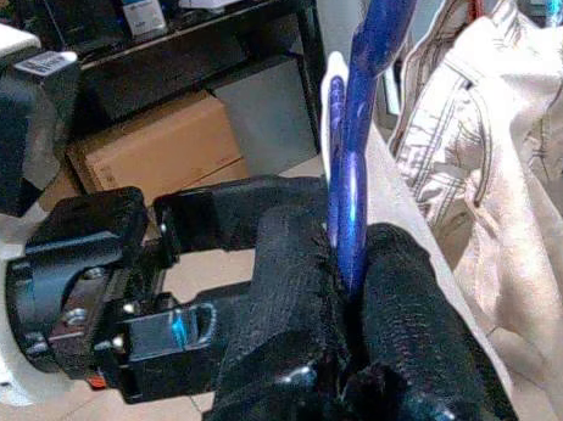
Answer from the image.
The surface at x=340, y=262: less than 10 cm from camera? Yes.
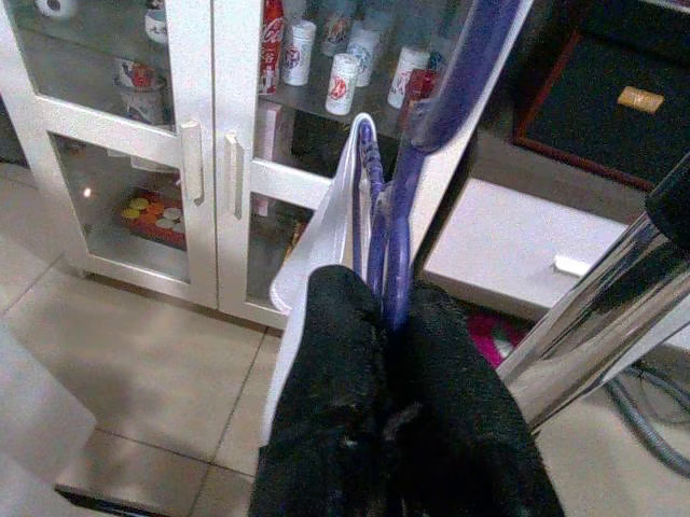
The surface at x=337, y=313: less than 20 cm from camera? Yes.
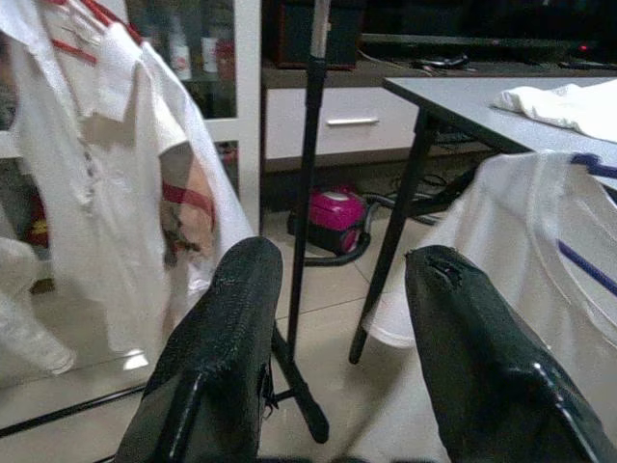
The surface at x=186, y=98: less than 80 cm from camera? Yes.
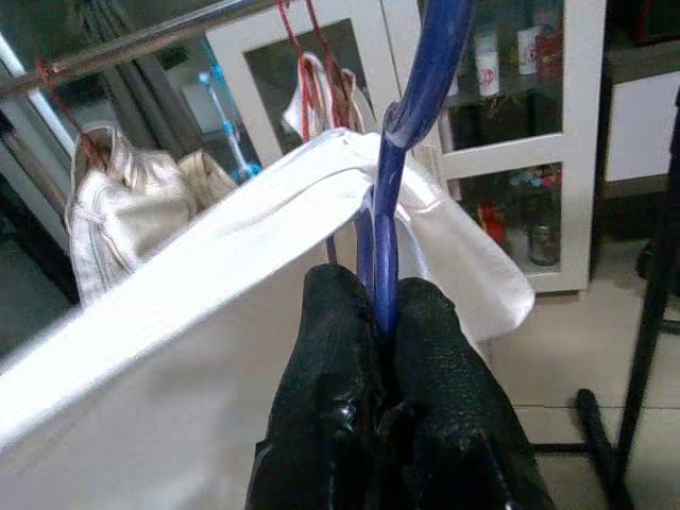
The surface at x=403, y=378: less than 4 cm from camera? No.
